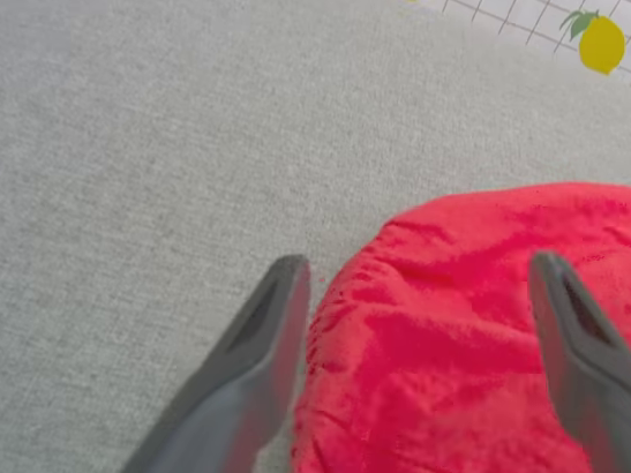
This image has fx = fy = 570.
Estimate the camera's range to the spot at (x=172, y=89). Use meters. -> approx. 0.253m
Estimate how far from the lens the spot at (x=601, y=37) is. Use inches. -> approx. 32.6in
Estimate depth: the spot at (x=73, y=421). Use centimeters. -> approx. 16.3cm
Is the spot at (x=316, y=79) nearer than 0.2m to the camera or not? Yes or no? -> no
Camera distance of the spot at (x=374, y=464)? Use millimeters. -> approx. 150mm
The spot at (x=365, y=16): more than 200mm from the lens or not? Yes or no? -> yes
